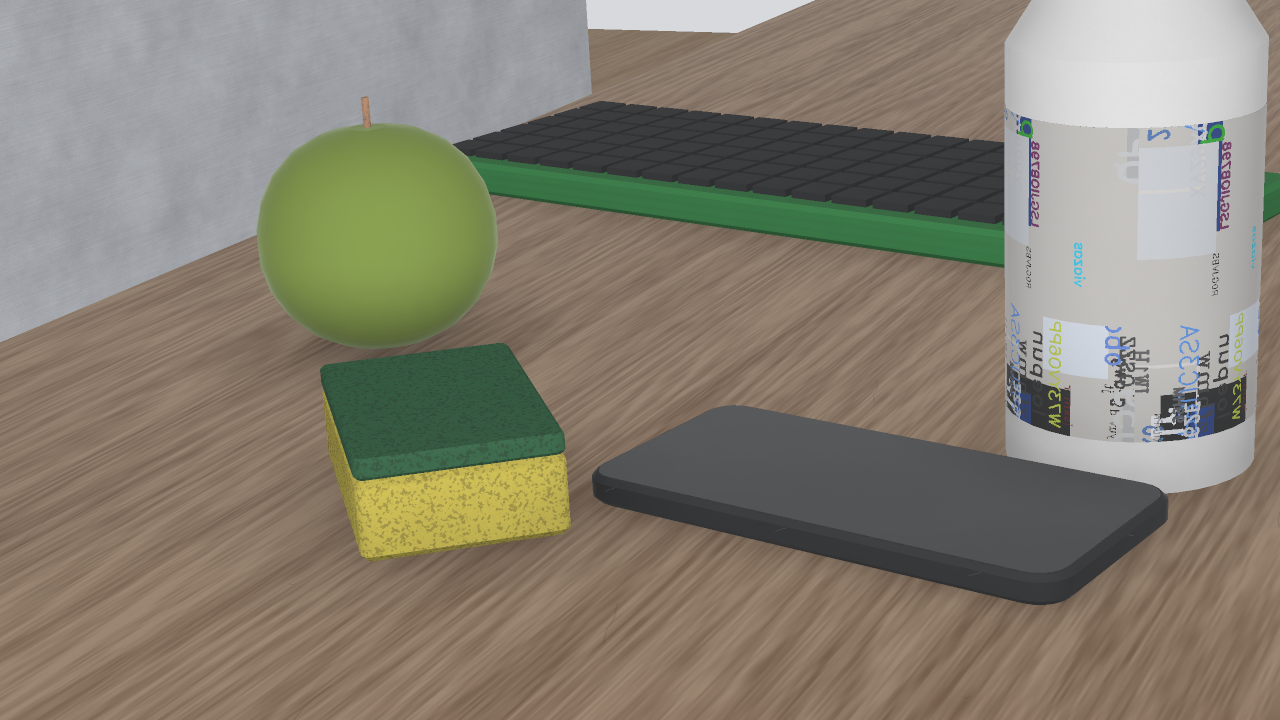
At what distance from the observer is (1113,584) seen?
1.730 feet

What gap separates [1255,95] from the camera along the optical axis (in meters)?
0.560

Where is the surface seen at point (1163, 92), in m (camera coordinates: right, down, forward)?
(0.133, -0.068, 0.547)

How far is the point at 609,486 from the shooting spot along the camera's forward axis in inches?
23.25

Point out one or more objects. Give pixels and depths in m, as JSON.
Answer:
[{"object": "keyboard", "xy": [766, 177], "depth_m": 0.882}, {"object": "sponge", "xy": [444, 451], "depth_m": 0.560}]

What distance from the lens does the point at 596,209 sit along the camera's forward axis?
0.916 meters

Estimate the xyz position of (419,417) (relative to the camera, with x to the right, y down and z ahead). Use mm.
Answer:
(-60, 16, 585)

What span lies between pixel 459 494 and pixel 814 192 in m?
0.327

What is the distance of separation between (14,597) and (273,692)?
99mm

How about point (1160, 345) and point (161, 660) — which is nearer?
point (161, 660)

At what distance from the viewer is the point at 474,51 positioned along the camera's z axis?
5.268 feet

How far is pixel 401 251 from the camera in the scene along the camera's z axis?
2.307ft

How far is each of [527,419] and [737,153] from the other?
1.222ft

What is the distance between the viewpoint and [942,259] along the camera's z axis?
2.667 feet

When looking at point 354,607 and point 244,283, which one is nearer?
point 354,607

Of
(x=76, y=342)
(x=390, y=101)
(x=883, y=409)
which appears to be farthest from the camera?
(x=390, y=101)

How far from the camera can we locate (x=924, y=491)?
57.0 centimetres

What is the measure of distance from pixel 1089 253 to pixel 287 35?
91.9 cm
